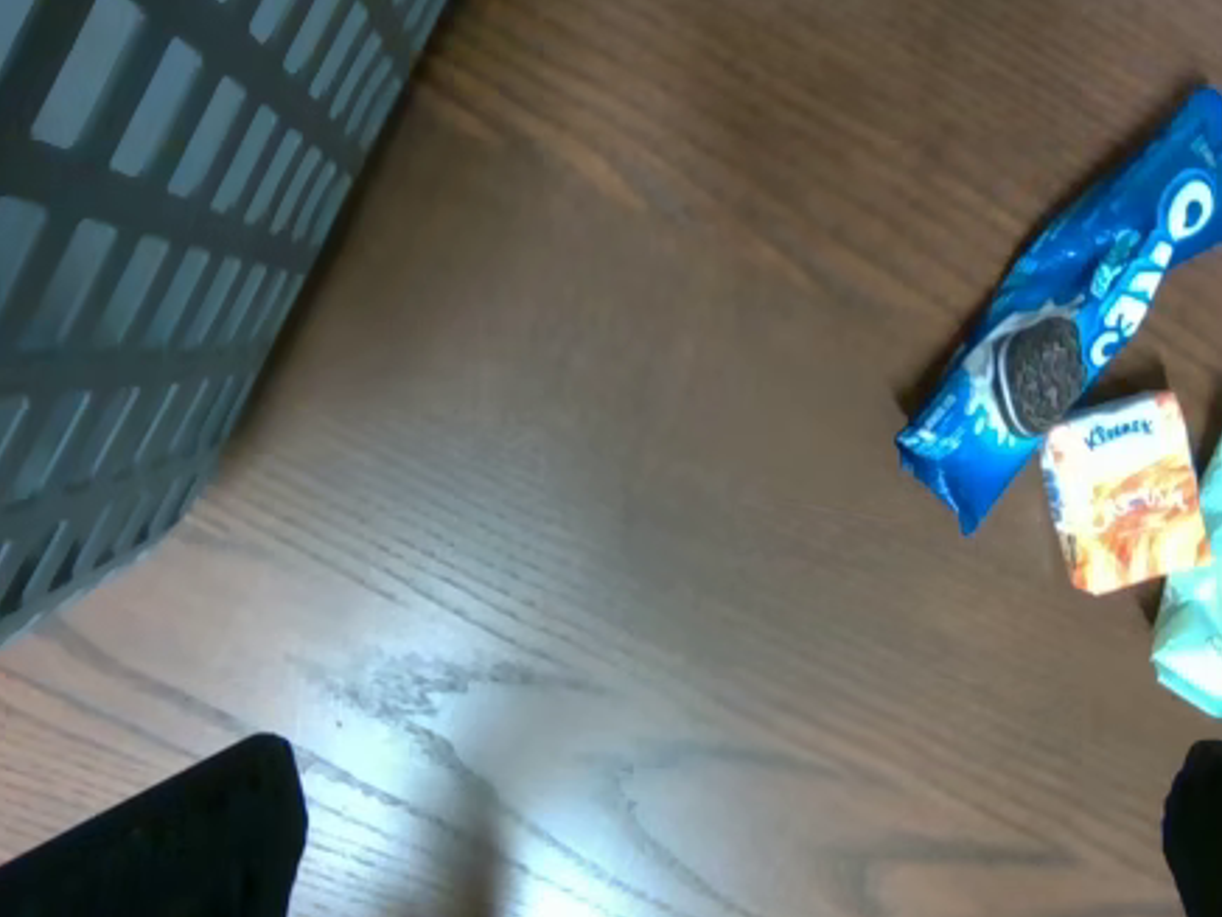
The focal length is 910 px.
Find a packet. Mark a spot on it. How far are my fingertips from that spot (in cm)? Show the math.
Where the fingertips would meet: pixel (719, 790), depth ≈ 9.5 cm
Packet: pixel (1175, 203), depth ≈ 33.8 cm
Forward = object depth - fingertip depth = 33.8 - 9.5 = 24.3 cm
Right of the fingertips ≈ 16.8 cm
Down from the fingertips ≈ -13.3 cm
Distance = √(forward² + right² + down²) = √(24.3² + 16.8² + (-13.3)²) = 32.4 cm
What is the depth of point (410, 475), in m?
0.356
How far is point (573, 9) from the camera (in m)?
0.347
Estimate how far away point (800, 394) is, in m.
0.371
